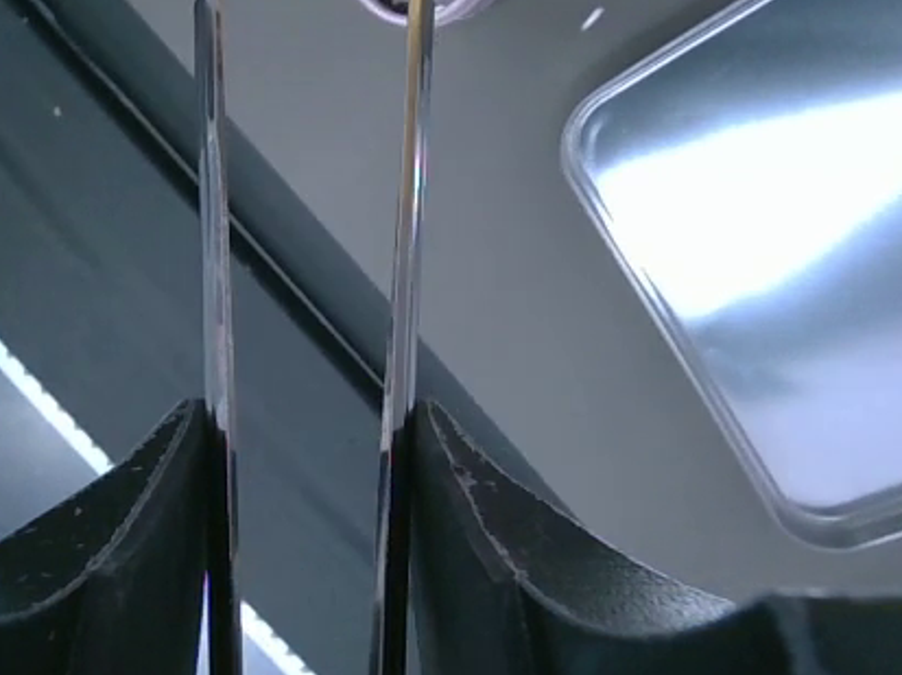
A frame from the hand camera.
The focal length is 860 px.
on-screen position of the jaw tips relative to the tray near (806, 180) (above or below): Below.
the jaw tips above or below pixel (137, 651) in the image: Above.
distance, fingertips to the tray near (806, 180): 204 millimetres.
